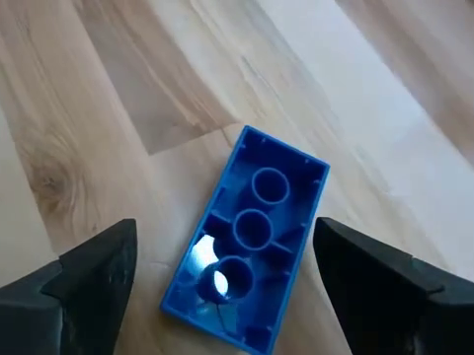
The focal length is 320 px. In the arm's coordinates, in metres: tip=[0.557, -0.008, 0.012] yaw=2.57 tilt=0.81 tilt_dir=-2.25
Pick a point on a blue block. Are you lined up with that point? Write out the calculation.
Blue block: at (248, 237)
Going straight down, the gripper lands at: (225, 232)
Error right in the picture ~ 0.009 m
Error up in the picture ~ -0.001 m
Picture right, in the arm's axes = (cos(yaw), sin(yaw)) = (cos(2.57), sin(2.57)) = (-0.841, 0.541)
Picture up, in the arm's axes = (-sin(yaw), cos(yaw)) = (-0.541, -0.841)
Move = error right * picture right + error up * picture up = 0.009 * (-0.841, 0.541) + (-0.001) * (-0.541, -0.841) = (-0.007, 0.006) m
Goal = tip + move = (0.557, -0.008) + (-0.007, 0.006) = (0.550, -0.002) m
Length of the move = sqrt((-0.007)**2 + 0.006**2) = 0.009 m
Lined up (within 0.02 m)? 0.009 < 0.02, so yes
